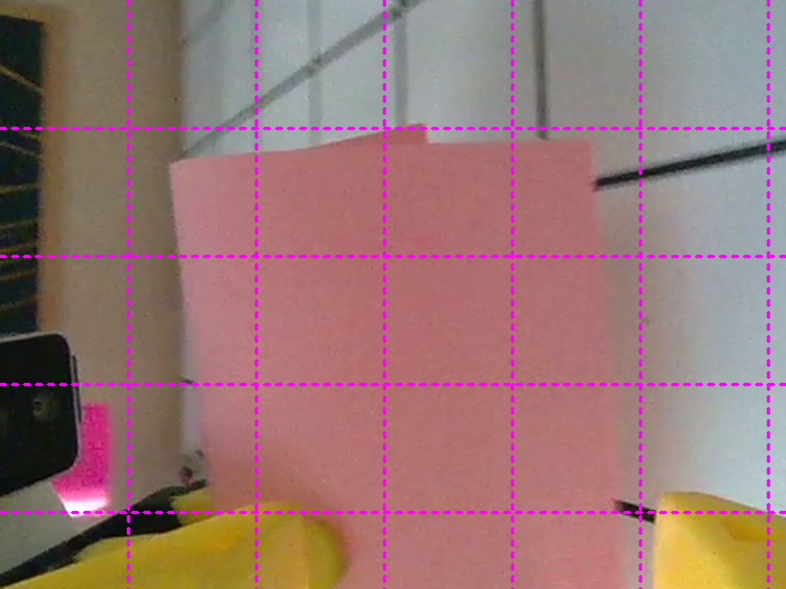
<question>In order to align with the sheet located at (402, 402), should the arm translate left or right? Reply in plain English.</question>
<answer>Relative to the gripper, the sheet located at (402, 402) is on the left.</answer>
